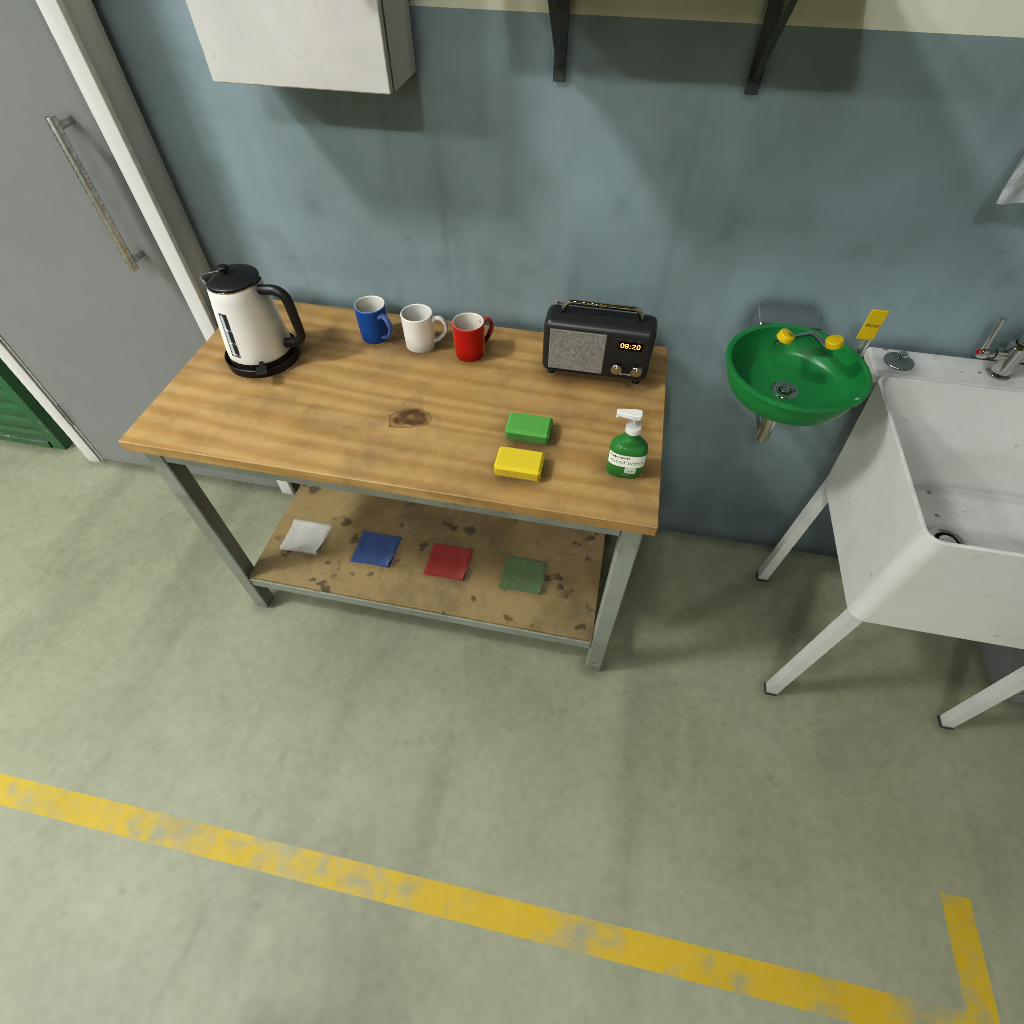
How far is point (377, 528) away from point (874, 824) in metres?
1.653

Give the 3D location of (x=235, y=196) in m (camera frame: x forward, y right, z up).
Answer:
(1.413, -0.695, 0.792)

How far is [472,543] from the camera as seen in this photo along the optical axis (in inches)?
71.66

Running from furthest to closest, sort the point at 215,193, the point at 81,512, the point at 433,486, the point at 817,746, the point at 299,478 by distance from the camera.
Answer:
the point at 81,512, the point at 817,746, the point at 215,193, the point at 299,478, the point at 433,486

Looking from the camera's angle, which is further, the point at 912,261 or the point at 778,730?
the point at 778,730

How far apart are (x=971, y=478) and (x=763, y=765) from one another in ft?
3.120

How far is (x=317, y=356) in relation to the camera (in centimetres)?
145.0

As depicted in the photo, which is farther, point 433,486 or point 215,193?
point 215,193

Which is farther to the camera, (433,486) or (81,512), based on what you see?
(81,512)

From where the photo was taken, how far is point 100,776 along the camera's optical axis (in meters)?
1.576

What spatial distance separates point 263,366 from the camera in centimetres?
136.0

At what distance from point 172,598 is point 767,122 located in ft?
6.970

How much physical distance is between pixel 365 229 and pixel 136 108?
54.9 centimetres

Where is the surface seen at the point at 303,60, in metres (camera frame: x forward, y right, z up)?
(1.023, -0.379, 0.820)

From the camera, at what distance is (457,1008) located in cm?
127.8

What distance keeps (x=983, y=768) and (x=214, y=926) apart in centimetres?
209.0

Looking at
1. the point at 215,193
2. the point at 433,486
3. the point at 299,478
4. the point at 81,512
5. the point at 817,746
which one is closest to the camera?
the point at 433,486

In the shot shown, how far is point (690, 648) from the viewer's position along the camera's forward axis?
1813 mm

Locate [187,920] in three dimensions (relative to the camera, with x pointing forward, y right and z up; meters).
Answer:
(1.377, -0.794, -0.999)

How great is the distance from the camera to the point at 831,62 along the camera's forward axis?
99.3 centimetres

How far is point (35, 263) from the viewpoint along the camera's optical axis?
157.7 centimetres

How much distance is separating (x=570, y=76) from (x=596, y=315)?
0.448 meters

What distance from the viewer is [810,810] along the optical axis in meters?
1.527
